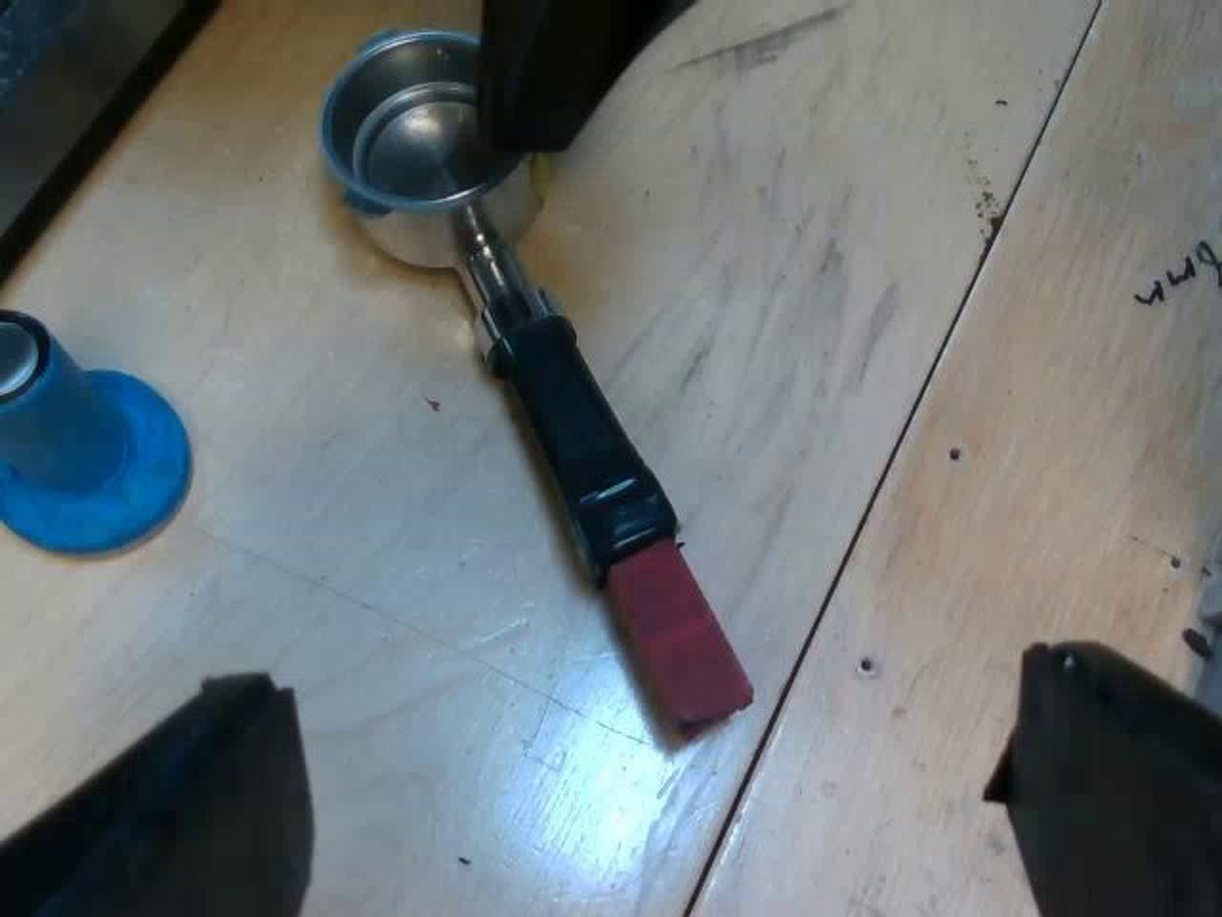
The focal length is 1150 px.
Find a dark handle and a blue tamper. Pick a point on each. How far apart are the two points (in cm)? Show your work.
Dark handle: at (617, 505), depth ≈ 29.7 cm
Blue tamper: at (96, 449), depth ≈ 28.3 cm
Offset across the image ≈ 12.7 cm
Depth offset = 29.7 - 28.3 = 1.4 cm
Total distance = √(offset across the image² + depth offset²) = √(12.7² + 1.4²) = 12.8 cm
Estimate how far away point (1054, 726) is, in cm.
10.8
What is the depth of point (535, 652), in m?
0.31
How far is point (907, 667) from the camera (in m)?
0.32
